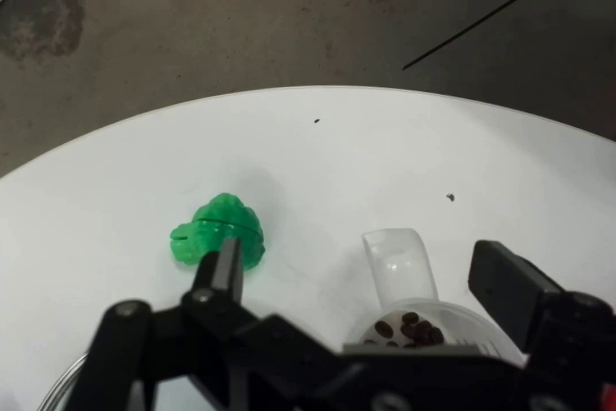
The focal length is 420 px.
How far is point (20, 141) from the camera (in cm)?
117.1
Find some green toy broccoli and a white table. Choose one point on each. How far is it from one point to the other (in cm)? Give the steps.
Green toy broccoli: at (222, 225), depth ≈ 25.4 cm
White table: at (110, 212), depth ≈ 32.6 cm
Gap across the image ≈ 9.6 cm
Depth gap = 32.6 - 25.4 = 7.2 cm
Distance = sqrt(gap across the image^2 + depth gap^2) = sqrt(9.6^2 + 7.2^2) = 12.0 cm
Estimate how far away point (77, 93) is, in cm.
116.6
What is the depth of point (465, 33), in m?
1.015
